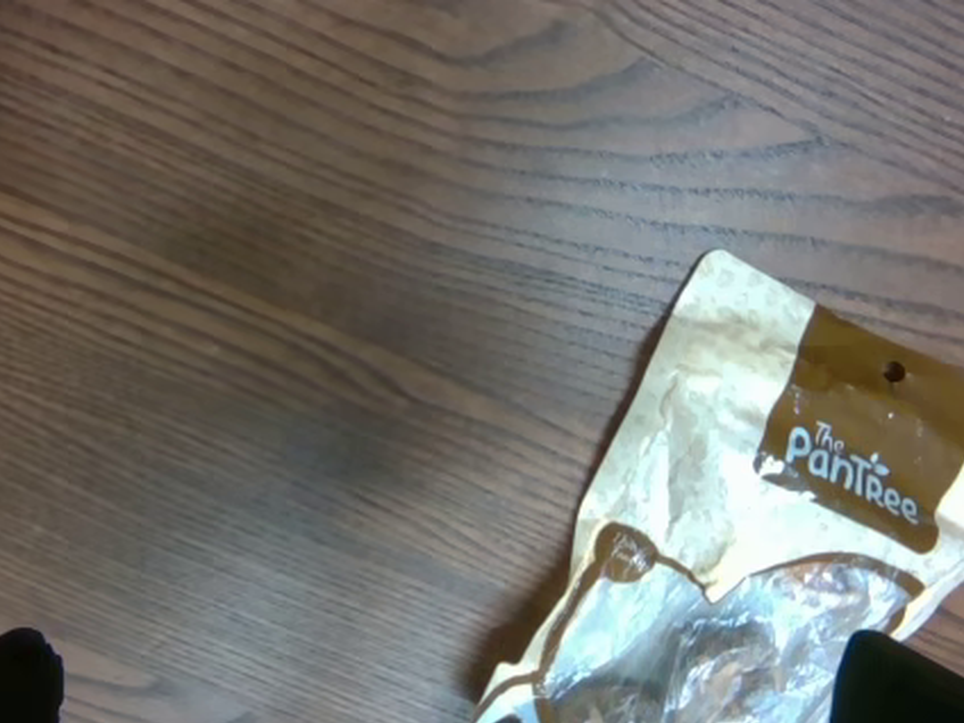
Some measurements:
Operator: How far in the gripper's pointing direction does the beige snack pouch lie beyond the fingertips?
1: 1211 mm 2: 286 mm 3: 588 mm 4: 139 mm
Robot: 4
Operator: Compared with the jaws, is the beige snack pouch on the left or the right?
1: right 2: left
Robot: 1
